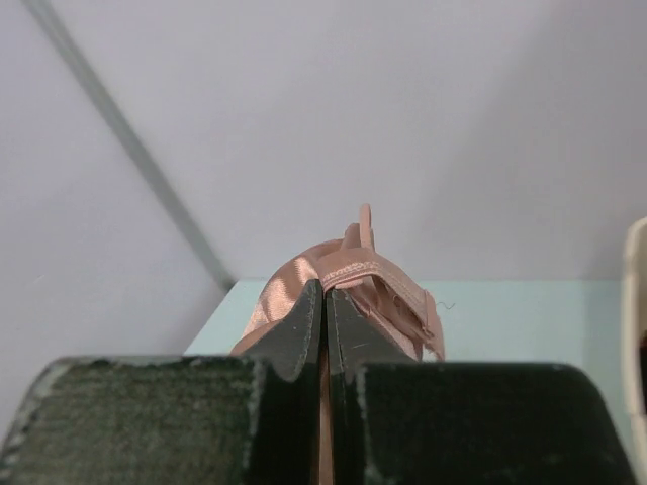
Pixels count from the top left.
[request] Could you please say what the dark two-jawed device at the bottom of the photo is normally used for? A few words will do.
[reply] Gripping and holding objects
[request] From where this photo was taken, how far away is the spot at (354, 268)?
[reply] 13.9 centimetres
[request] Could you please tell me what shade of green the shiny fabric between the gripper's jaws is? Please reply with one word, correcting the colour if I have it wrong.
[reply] Pink
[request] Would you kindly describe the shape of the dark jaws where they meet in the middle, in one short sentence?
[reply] They taper upward to a narrow tip.
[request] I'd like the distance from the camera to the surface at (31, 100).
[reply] 72.2 centimetres
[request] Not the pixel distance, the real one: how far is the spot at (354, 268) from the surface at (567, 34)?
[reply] 50.5 centimetres
